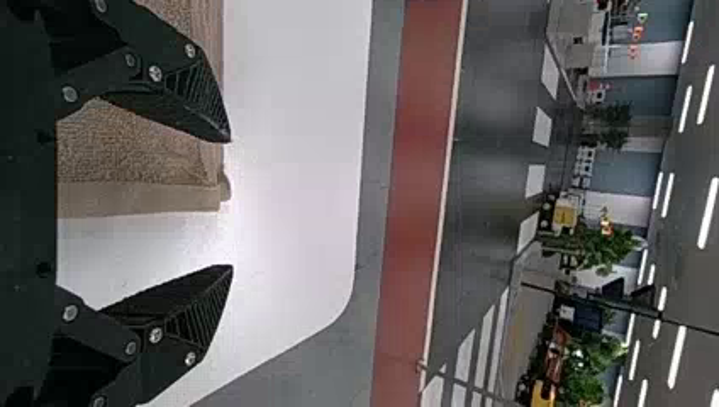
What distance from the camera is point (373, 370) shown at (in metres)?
2.28

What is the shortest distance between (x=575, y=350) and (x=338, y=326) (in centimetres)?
1211.8

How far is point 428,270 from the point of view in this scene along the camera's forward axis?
2.85m

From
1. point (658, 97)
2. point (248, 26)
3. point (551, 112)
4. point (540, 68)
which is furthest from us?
point (658, 97)

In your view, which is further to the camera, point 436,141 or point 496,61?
point 496,61

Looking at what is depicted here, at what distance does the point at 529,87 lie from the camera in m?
5.15

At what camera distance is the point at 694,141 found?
833.8 cm

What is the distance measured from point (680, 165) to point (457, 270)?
931.2 centimetres

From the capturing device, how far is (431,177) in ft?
8.62

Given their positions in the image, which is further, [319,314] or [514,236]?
[514,236]

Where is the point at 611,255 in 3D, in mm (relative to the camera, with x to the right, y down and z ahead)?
(5016, 1085, 7437)

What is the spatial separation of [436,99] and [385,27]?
79.4 centimetres

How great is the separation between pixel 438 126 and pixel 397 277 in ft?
3.59

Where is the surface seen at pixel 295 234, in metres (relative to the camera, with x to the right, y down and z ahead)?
(-0.060, 0.029, 0.321)

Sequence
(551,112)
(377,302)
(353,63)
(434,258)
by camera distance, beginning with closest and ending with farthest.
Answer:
(353,63) < (377,302) < (434,258) < (551,112)

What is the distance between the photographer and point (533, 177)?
6560 millimetres

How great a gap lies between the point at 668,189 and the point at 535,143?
22.169 feet

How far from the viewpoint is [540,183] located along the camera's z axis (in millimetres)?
7368

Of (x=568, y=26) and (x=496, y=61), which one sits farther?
(x=568, y=26)

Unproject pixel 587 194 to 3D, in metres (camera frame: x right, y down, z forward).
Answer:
(8.060, -0.284, 13.248)

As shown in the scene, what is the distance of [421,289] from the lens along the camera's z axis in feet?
9.13

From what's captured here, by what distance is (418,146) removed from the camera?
2.36m

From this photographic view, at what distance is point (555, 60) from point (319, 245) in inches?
306.30
